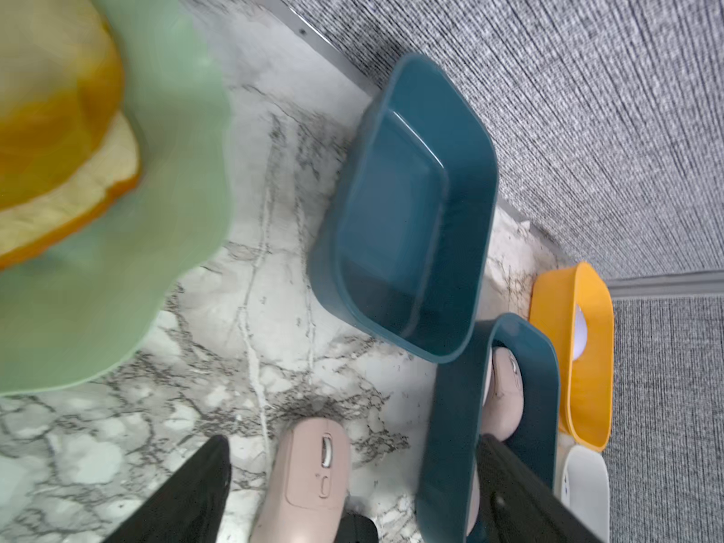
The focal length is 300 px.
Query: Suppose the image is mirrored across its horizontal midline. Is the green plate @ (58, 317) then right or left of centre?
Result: Left.
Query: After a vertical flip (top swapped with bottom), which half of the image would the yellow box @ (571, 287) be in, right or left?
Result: Right.
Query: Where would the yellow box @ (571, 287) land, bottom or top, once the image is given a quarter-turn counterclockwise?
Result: Top.
